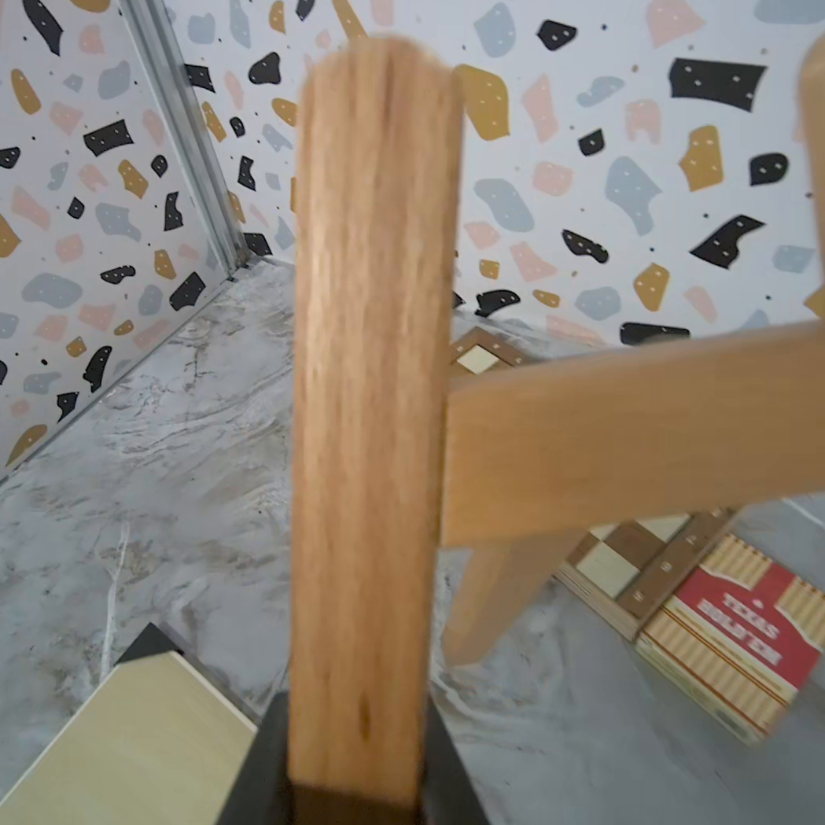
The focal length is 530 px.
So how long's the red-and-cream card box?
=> That's around 9 centimetres.
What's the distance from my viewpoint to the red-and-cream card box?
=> The depth is 29 centimetres.
